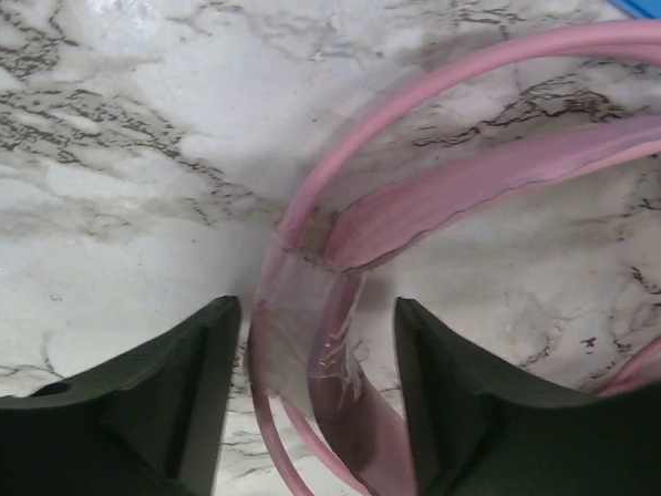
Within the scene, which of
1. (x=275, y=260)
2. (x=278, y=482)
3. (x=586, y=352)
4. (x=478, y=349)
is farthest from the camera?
(x=278, y=482)

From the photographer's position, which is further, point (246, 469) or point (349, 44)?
point (246, 469)

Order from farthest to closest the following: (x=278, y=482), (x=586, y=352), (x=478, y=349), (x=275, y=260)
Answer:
(x=278, y=482), (x=586, y=352), (x=275, y=260), (x=478, y=349)

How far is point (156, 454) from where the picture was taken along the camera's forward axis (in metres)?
0.080

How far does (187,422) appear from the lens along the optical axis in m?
0.096

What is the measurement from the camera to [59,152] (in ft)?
0.421

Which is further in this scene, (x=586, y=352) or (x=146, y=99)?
(x=586, y=352)

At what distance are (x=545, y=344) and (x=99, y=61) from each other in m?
0.187

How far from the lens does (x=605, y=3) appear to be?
0.122 m

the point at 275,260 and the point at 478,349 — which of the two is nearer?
the point at 478,349

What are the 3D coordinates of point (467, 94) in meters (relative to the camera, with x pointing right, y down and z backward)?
(0.041, -0.046, -0.130)

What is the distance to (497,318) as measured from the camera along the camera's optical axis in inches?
6.65

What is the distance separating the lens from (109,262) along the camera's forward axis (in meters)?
0.146

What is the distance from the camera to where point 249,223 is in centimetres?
14.3

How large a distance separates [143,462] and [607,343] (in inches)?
7.21

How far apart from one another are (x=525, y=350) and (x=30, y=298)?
188 millimetres

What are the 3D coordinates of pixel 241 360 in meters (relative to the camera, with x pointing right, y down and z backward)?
(-0.034, 0.044, -0.168)

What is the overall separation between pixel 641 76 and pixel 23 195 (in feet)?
0.635

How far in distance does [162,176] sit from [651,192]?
0.543 feet

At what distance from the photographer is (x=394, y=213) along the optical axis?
0.124 metres

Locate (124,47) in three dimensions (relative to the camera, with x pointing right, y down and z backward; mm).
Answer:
(-56, -54, -118)

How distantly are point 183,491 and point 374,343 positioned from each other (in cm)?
9.2

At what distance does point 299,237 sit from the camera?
0.136 metres
